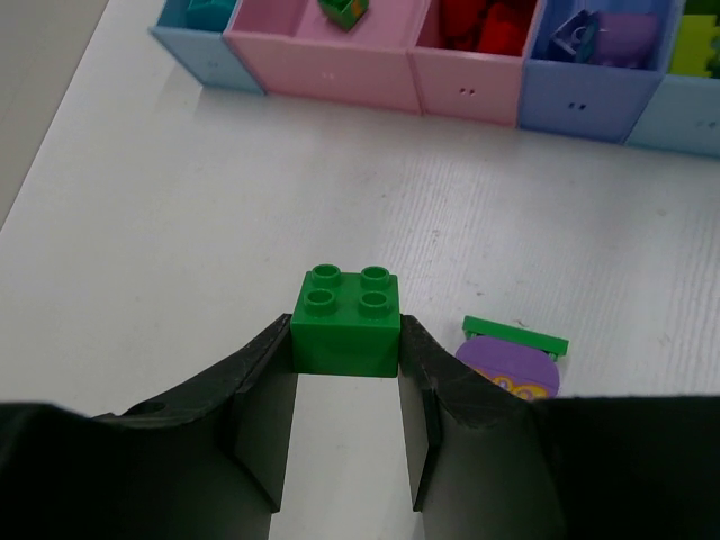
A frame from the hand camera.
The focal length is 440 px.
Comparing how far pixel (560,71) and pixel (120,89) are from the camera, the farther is pixel (120,89).
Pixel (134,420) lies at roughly 64 millimeters from the camera.
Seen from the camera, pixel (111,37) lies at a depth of 480 millimeters.
